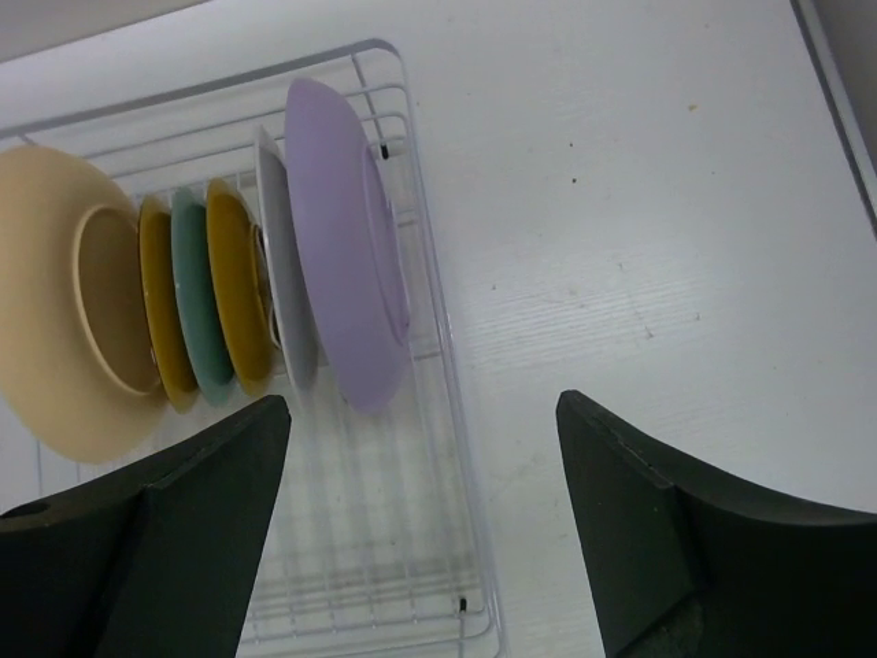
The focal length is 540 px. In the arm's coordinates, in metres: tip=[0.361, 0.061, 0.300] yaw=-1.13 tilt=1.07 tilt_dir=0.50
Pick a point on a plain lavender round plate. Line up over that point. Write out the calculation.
Plain lavender round plate: at (346, 226)
Going straight down, the gripper lands at: (479, 424)
Offset right in the image: about -0.047 m
Offset up in the image: about 0.085 m
Image right, in the arm's axes = (cos(yaw), sin(yaw)) = (cos(-1.13), sin(-1.13)) = (0.427, -0.904)
Image up, in the arm's axes = (-sin(yaw), cos(yaw)) = (0.904, 0.427)
Move = offset right * image right + offset up * image up = -0.047 * (0.427, -0.904) + 0.085 * (0.904, 0.427) = (0.057, 0.079) m
New position = tip + move = (0.361, 0.061) + (0.057, 0.079) = (0.418, 0.140) m
Length of the move = sqrt(0.057^2 + 0.079^2) = 0.097 m
Lined up already (within 0.02 m)? 0.097 >= 0.02, so no
